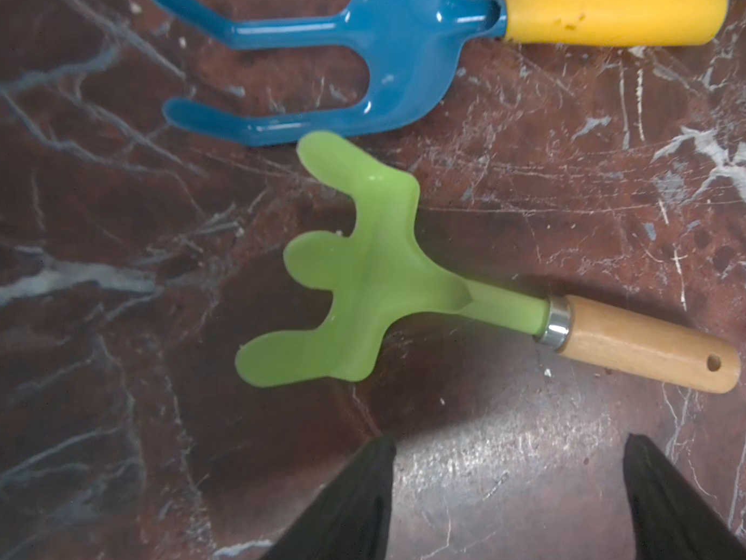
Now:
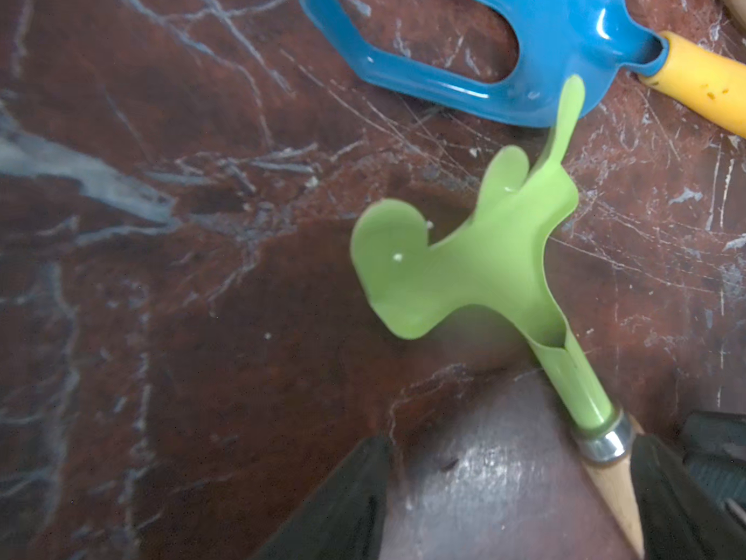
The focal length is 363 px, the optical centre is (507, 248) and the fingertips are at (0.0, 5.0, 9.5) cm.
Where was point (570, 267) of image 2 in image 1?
[478, 228]
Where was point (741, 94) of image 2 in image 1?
[603, 12]
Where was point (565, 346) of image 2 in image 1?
[475, 299]
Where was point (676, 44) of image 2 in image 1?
out of view
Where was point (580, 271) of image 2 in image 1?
[490, 228]
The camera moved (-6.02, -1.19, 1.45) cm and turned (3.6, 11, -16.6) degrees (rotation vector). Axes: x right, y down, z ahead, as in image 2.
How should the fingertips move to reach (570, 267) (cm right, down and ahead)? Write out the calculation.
Same point in image 1: (478, 228)
Lens distortion: small
Corrected for the turn = (478, 228) rotated by (-3.6, -11, 16.6) degrees = (411, 232)
Disparity in x = 411 - 570 = -159 px
Pixels from centre = 411 - 507 = -96 px
Depth = (focal length × move right - pixels from centre × move ahead) / disparity = (363 × (-6.02) - (-96) × 1.45) / (-159) = (-2185.26 - (-139.2)) / (-159) = -2046.06 / (-159) = 12.9 cm
Right of the camera = (x - centre x) × depth / focal length = (570 - 507) × 12.9 / 363 = 2.2 cm
Down from the camera = (y - centre y) × depth / focal length = (267 - 248) × 12.9 / 363 = 0.7 cm
From the fingertips = (right, down, depth) - fingertips = (2.2, 0.7, 12.9) - (0.0, 5.0, 9.5) = (2.2, -4.3, 3.4) cm
Between the fingers? no
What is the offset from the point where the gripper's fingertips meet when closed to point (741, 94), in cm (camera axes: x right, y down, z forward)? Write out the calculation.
Same point in image 1: (603, 12)
Lens distortion: small
Corrected for the turn = (603, 12) rotated by (-3.6, -11, 16.6) degrees = (585, 77)
Disparity in x = 585 - 741 = -156 px
Pixels from centre = 585 - 507 = 78 px
Depth = (focal length × move right - pixels from centre × move ahead) / disparity = (363 × (-6.02) - 78 × 1.45) / (-156) = (-2185.26 - 113.1) / (-156) = -2298.36 / (-156) = 14.7 cm
Right of the camera ≈ 9.5 cm
Down from the camera ≈ -5.9 cm
From the fingertips = (right, down, depth) - fingertips = (9.5, -5.9, 14.7) - (0.0, 5.0, 9.5) = (9.5, -10.9, 5.2) cm
Between the fingers? no
